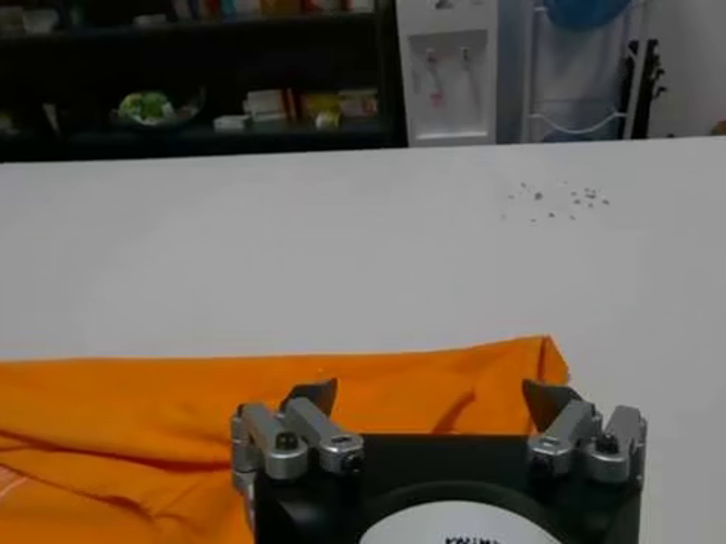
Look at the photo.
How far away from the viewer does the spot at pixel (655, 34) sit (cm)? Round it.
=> Roughly 160 cm.
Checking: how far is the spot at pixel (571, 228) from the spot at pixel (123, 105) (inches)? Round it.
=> I'd say 77 in.
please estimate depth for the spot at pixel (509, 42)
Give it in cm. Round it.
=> 173 cm, roughly.
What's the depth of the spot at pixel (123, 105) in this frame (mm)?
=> About 1951 mm from the camera.
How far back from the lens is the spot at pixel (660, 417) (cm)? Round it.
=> Depth: 28 cm.
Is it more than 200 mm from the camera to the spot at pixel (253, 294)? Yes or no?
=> Yes
